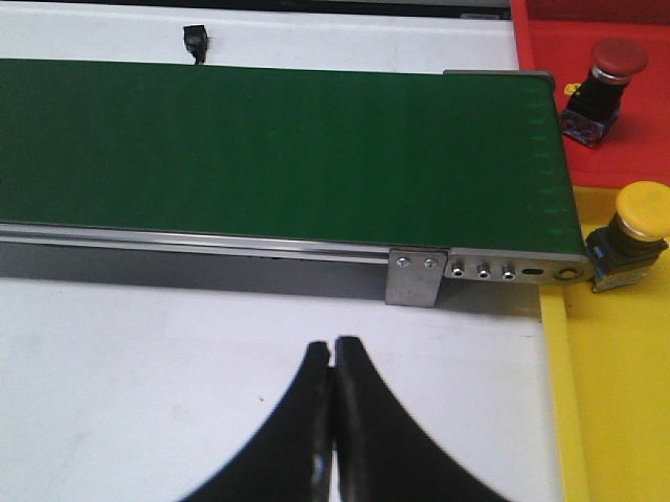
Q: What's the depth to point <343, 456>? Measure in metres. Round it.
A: 0.09 metres
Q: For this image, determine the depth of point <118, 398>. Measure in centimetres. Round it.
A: 32 centimetres
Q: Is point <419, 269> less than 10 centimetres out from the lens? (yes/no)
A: no
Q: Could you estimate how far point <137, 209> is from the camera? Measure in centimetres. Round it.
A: 31 centimetres
